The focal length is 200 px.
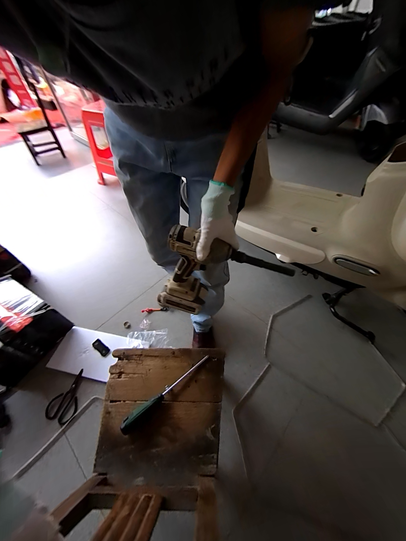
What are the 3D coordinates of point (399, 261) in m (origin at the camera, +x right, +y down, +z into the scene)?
(0.576, -0.027, 0.596)

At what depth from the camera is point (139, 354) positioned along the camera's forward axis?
0.587 metres

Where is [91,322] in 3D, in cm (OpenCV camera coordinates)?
(-106.6, 49.7, 194.0)

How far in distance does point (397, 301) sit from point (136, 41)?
0.901 meters

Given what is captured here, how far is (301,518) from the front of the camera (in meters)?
0.563

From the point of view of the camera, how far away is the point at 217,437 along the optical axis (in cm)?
46.3

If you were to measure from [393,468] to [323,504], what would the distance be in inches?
9.30

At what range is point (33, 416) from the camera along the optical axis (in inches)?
27.62

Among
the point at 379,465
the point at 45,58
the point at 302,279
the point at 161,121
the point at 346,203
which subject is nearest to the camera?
the point at 45,58

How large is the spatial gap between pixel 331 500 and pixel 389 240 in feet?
2.538

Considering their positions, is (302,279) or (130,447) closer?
(130,447)

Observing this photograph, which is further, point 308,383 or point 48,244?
point 48,244

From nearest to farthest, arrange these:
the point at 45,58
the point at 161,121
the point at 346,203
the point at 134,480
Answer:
the point at 45,58
the point at 161,121
the point at 134,480
the point at 346,203

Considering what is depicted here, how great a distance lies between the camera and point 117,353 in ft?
1.931

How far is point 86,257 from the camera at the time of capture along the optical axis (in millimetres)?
2179

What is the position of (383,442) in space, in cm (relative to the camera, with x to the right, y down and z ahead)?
(56.8, 54.1, 63.9)

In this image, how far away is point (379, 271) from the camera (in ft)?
2.125

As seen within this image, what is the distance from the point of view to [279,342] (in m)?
0.870

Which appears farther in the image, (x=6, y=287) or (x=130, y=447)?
(x=6, y=287)

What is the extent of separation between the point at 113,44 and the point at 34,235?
226.3 cm

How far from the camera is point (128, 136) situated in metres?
0.409

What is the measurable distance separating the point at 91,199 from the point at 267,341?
2459 millimetres

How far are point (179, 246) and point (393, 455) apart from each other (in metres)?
0.898
